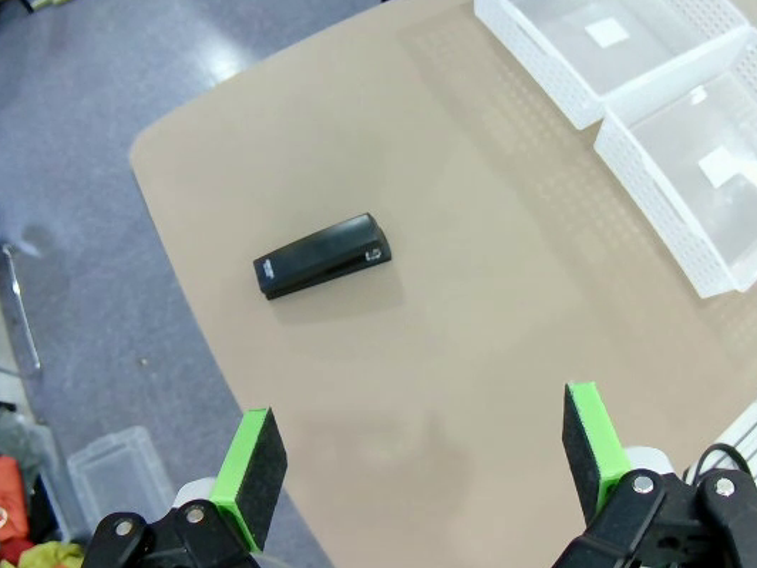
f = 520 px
Q: I need the length of the black stapler.
1: 11.4 centimeters
2: 24.3 centimeters
A: 1: 11.4 centimeters
Q: Tell me the distance between the camera and the black stapler.
1: 29.6 centimeters
2: 88.8 centimeters
3: 61.5 centimeters
4: 42.7 centimeters
A: 4: 42.7 centimeters
